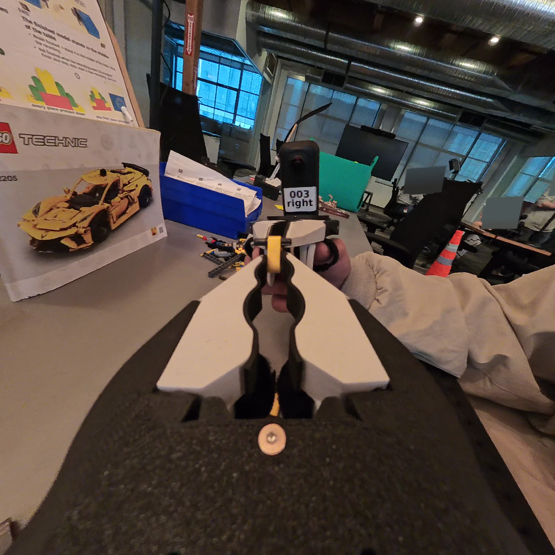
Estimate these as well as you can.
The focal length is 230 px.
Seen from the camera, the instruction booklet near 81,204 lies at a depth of 29.8 centimetres.
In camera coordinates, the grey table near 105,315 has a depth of 27.6 centimetres.
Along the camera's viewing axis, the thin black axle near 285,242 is 15.4 centimetres out.
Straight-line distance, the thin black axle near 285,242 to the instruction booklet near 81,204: 30.3 centimetres.
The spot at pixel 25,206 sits 24.1 centimetres from the camera.
